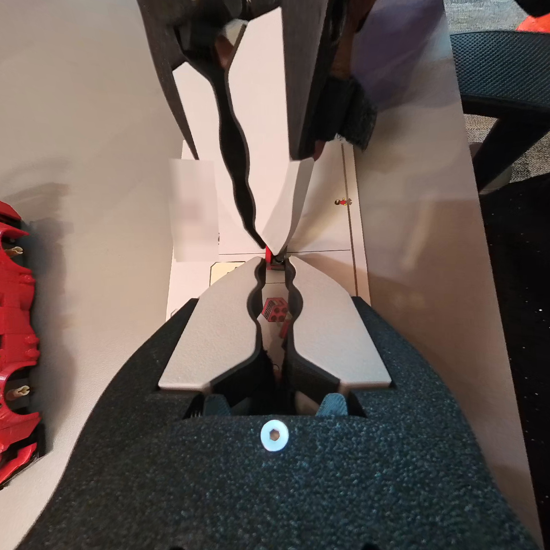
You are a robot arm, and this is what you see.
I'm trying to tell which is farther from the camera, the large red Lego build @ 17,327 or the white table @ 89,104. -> the white table
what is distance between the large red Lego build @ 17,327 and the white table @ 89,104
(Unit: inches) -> 7.2 in
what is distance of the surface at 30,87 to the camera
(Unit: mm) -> 202 mm
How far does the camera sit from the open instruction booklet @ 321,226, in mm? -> 154 mm
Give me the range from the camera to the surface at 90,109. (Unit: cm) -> 19.2 cm
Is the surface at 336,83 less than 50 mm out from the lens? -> no
